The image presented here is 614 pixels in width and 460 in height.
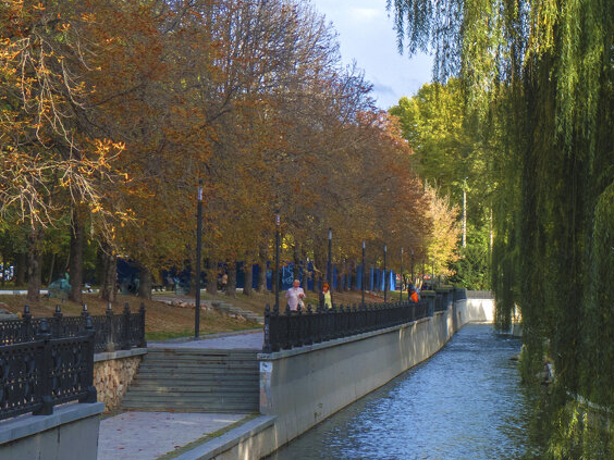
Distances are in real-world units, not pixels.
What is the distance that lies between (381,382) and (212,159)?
9.16 metres

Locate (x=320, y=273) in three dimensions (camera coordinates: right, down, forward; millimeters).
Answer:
(731, 2327, 66126)

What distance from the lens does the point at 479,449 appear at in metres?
23.7

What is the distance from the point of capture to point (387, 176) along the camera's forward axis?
235 ft

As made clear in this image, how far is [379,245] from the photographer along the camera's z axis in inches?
2923

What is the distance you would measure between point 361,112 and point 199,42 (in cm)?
3778

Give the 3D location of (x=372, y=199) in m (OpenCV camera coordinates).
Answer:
(3.59, -1.65, 67.44)

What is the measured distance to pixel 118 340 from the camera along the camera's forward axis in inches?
1013

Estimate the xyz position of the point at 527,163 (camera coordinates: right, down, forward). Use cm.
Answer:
(299, -90, 1673)

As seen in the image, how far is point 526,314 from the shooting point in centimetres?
1680

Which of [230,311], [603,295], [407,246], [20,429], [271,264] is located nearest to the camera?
[20,429]

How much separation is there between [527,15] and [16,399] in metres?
8.14

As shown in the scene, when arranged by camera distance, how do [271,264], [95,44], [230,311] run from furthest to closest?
[271,264], [230,311], [95,44]

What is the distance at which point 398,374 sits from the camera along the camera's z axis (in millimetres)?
45249

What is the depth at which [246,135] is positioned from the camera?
42.2 m

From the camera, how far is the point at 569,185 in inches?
645

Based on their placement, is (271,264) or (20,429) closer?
(20,429)

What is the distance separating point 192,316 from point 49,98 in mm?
21281

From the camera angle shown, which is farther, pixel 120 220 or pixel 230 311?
pixel 230 311

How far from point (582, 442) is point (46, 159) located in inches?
604

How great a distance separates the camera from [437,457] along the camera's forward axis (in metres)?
22.7

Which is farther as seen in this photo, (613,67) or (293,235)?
(293,235)

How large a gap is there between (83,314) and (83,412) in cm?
708
